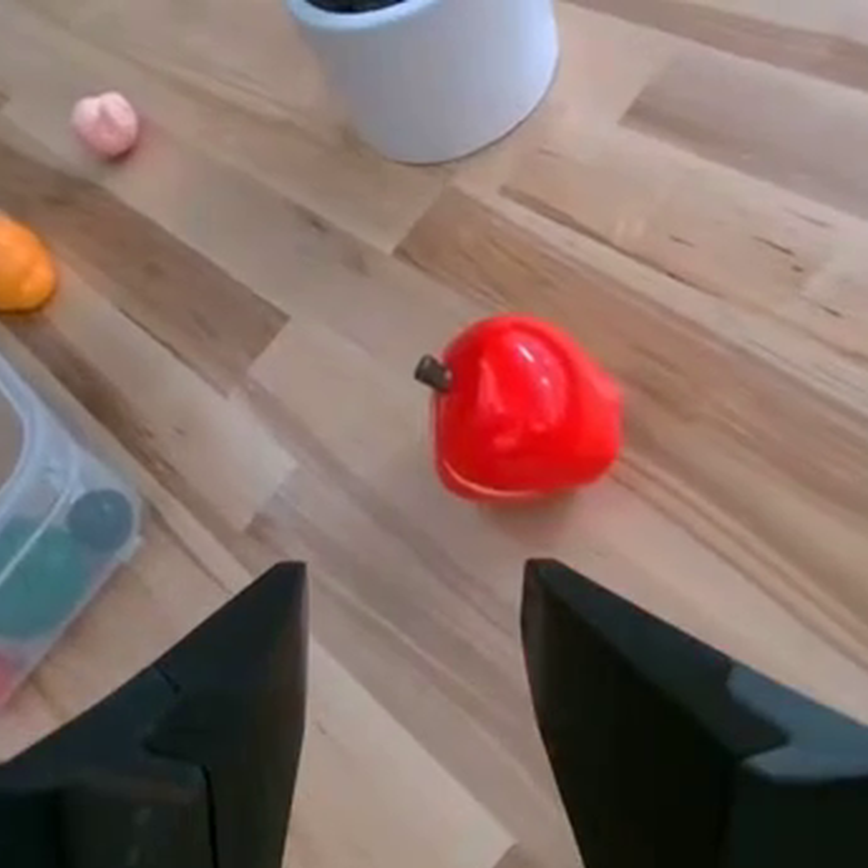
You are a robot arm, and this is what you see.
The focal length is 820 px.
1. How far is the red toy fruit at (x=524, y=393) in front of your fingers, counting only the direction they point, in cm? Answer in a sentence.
The gripper's remaining advance to be level with the red toy fruit at (x=524, y=393) is 13.1cm.
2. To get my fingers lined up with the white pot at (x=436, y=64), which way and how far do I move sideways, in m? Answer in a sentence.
Compared with the fingertips, the white pot at (x=436, y=64) sits off to the side by 0.022m to the right.
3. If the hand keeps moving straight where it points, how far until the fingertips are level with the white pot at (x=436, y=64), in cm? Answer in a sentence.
The fingertips would draw level with the white pot at (x=436, y=64) after a forward move of 22.9cm.
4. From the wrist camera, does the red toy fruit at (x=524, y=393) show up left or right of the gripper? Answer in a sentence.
Measured against the claw, the red toy fruit at (x=524, y=393) lies right.
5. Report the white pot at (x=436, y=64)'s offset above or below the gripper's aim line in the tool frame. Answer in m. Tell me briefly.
Shift 0.085m up.
